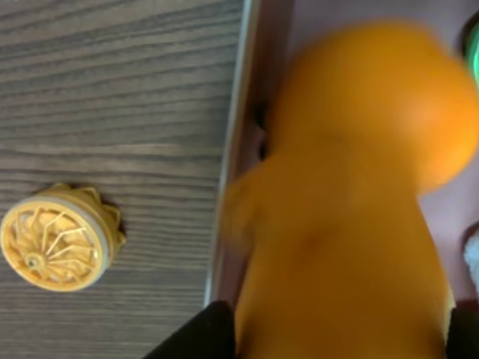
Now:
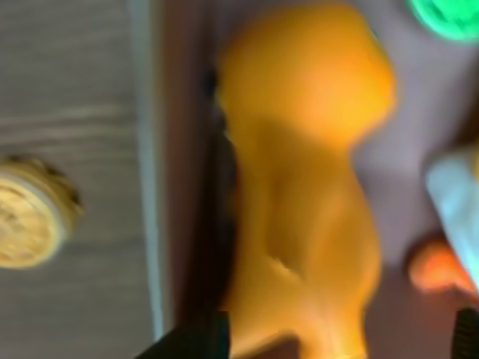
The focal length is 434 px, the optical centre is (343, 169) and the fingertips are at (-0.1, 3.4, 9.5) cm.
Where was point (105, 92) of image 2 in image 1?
[171, 131]
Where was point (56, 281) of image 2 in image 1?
[89, 307]
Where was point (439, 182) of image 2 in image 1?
out of view
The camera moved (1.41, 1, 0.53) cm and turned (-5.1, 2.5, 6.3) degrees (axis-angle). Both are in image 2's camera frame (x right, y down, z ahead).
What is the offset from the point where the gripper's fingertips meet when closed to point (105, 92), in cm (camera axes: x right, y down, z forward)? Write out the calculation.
In image 1: (171, 131)
Lens distortion: small
Without the rotation = (171, 131) rotated by (5.1, -2.5, -6.3) degrees = (141, 111)
Disparity in x = 141 - 105 = 36 px
Pixels from centre = 141 - 343 = -202 px
Depth = (focal length * move right - pixels from centre * move ahead) / disparity = (434 * 1.41 - (-202) * 0.53) / 36 = (611.94 - (-107.06)) / 36 = 719 / 36 = 20.0 cm
Right of the camera = (x - centre x) * depth / focal length = (105 - 343) * 20.0 / 434 = -11.0 cm
Down from the camera = (y - centre y) * depth / focal length = (92 - 169) * 20.0 / 434 = -3.5 cm
From the fingertips = (right, down, depth) - fingertips = (-11.0, -3.5, 20.0) - (-0.1, 3.4, 9.5) = (-10.9, -6.9, 10.5) cm
Between the fingers? no
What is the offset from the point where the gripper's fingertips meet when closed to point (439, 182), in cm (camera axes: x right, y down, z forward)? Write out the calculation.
In image 1: out of view, so can't triangulate
Estimated depth: about 20.1 cm
Right of the camera = (x - centre x) * depth / focal length = (439 - 343) * 20.1 / 434 = 4.4 cm
Down from the camera = (y - centre y) * depth / focal length = (182 - 169) * 20.1 / 434 = 0.6 cm
From the fingertips = (right, down, depth) - fingertips = (4.4, 0.6, 20.1) - (-0.1, 3.4, 9.5) = (4.5, -2.8, 10.6) cm
Between the fingers? no
